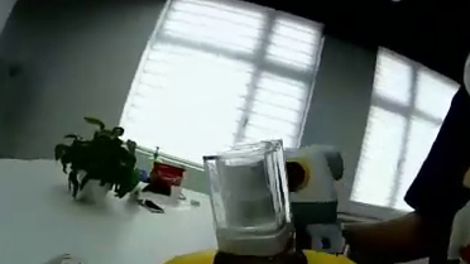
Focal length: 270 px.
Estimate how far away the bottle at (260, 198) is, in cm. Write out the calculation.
True span ≈ 2.8 cm
Opposite edges: (211, 206), (288, 195)
Span in the image = √((288 - 211)² + (206 - 195)²) = 78 px
Depth = focal length · true span / span in the image = 270 · 2.8 / 78 = 9.7 cm
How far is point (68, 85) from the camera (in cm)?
229.8
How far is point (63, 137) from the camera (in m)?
2.24
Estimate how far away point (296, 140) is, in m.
2.65
